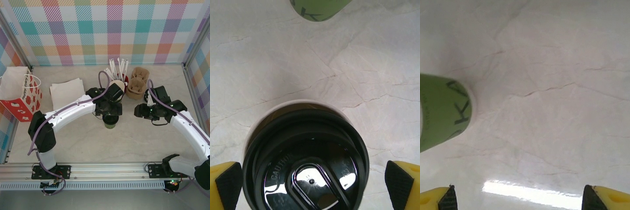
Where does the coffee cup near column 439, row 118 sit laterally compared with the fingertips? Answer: Left by 66 millimetres.
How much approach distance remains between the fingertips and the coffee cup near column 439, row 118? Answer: 124 millimetres.
